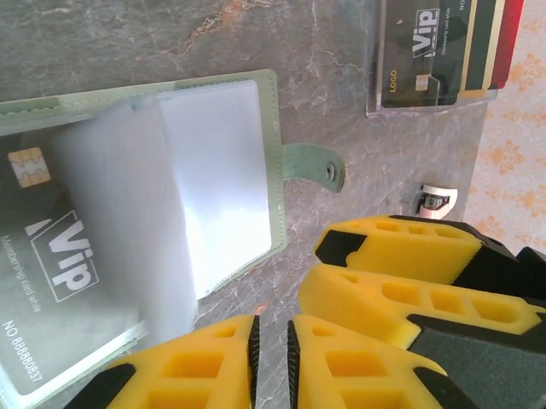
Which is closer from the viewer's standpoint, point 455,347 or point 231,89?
point 455,347

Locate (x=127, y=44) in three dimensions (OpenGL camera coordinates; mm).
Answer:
(-51, 58, -121)

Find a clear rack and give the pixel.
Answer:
(434,50)

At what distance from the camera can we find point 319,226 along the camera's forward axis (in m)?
0.25

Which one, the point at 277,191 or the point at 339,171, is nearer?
the point at 339,171

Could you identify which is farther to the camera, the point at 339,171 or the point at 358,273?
the point at 339,171

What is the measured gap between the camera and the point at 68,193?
111 millimetres

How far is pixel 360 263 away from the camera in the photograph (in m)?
0.14

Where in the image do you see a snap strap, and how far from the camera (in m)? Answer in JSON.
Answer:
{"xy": [315, 161], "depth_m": 0.185}

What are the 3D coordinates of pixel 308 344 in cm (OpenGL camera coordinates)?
(0.8, -3.0, -7.1)

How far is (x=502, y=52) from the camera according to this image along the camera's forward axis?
258 mm

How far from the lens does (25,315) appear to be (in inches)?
4.32

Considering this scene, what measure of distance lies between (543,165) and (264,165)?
585 mm

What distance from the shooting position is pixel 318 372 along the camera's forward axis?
6.1cm

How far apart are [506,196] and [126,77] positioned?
66.6 cm

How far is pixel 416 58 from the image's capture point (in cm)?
23.7

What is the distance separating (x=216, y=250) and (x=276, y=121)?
0.257 ft

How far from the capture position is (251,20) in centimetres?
15.9

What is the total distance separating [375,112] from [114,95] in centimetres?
20.1
